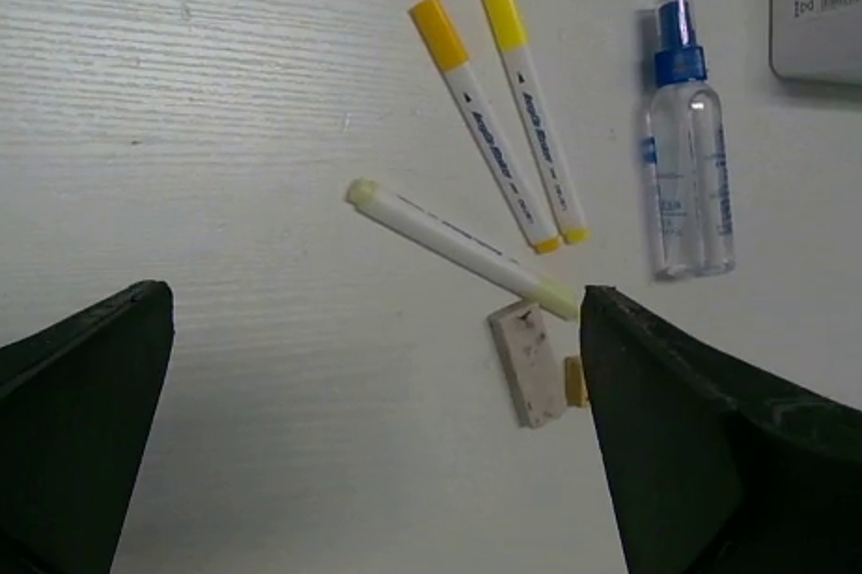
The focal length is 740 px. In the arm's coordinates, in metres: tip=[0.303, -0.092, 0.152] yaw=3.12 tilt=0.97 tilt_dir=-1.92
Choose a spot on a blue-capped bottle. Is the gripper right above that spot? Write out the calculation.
Blue-capped bottle: pixel (683, 146)
Going straight down, the gripper lands at: (226, 266)
Error right in the image ≈ 0.204 m
Error up in the image ≈ 0.053 m
Image right, in the arm's axes = (cos(yaw), sin(yaw)) = (cos(3.12), sin(3.12)) = (-1.000, 0.022)
Image up, in the arm's axes = (-sin(yaw), cos(yaw)) = (-0.022, -1.000)
Move = error right × image right + error up × image up = 0.204 × (-1.000, 0.022) + 0.053 × (-0.022, -1.000) = (-0.205, -0.049) m
Goal = tip + move = (0.303, -0.092) + (-0.205, -0.049) = (0.098, -0.141) m
Distance to move = √((-0.205)² + (-0.049)²) = 0.211 m
Lined up (within 0.02 m)? 0.211 ≥ 0.02, so no
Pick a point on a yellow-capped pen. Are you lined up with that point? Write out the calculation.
Yellow-capped pen: pixel (510, 32)
Going straight down, the gripper lands at: (226, 266)
Error right in the image ≈ 0.121 m
Error up in the image ≈ 0.101 m
Image right, in the arm's axes = (cos(yaw), sin(yaw)) = (cos(3.12), sin(3.12)) = (-1.000, 0.022)
Image up, in the arm's axes = (-sin(yaw), cos(yaw)) = (-0.022, -1.000)
Move = error right × image right + error up × image up = 0.121 × (-1.000, 0.022) + 0.101 × (-0.022, -1.000) = (-0.123, -0.098) m
Goal = tip + move = (0.303, -0.092) + (-0.123, -0.098) = (0.180, -0.190) m
Distance to move = √((-0.123)² + (-0.098)²) = 0.157 m
Lined up (within 0.02 m)? 0.157 ≥ 0.02, so no
